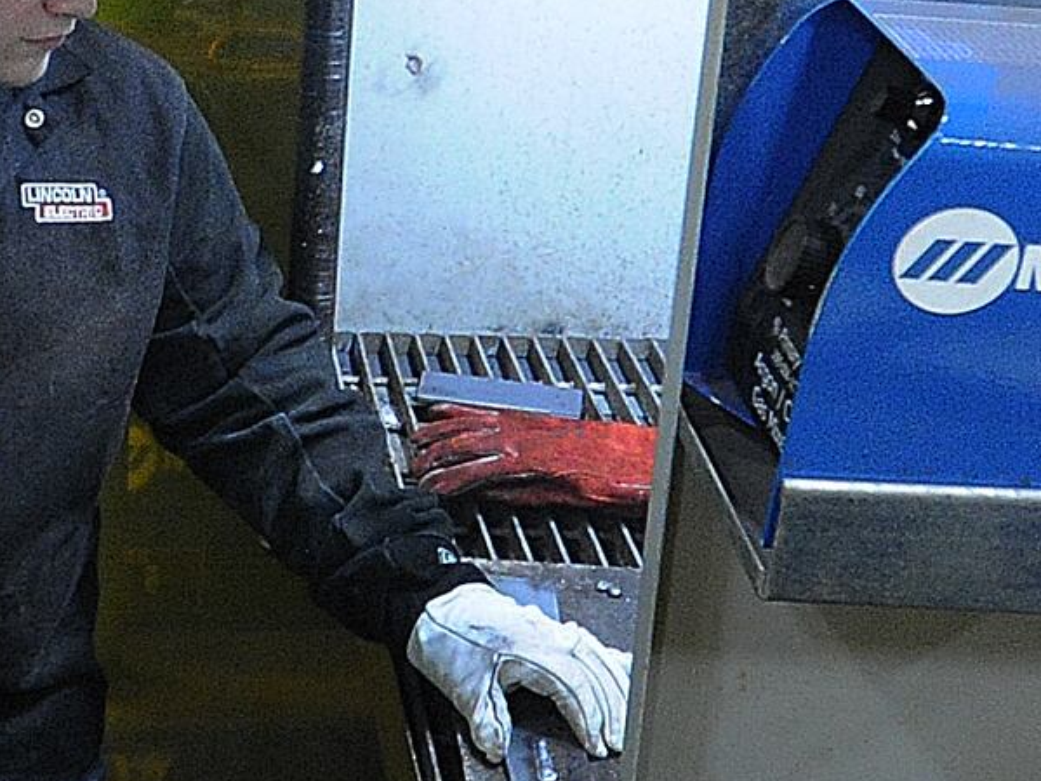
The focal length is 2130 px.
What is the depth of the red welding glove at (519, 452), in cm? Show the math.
Edge pixels: (411, 447), (653, 472)
Real size ≈ 23.3 cm
Apparent size = √((653 − 411)² + (472 − 447)²) = 243 px
Distance from the camera = focal length × real size ÷ apparent size = 2130 × 23.3 ÷ 243 = 204.2 cm
